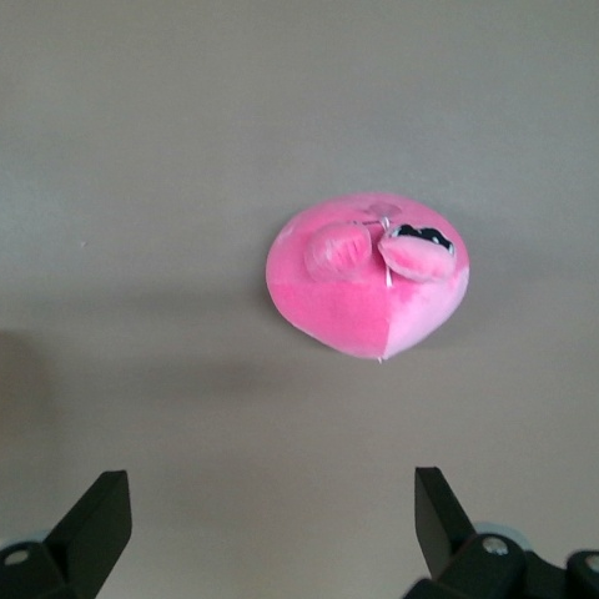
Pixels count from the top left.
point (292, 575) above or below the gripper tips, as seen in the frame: below
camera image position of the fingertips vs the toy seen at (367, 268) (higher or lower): lower
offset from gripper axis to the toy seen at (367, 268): right: 6.1 cm and up: 6.0 cm
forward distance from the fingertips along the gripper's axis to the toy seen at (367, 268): 22.0 cm
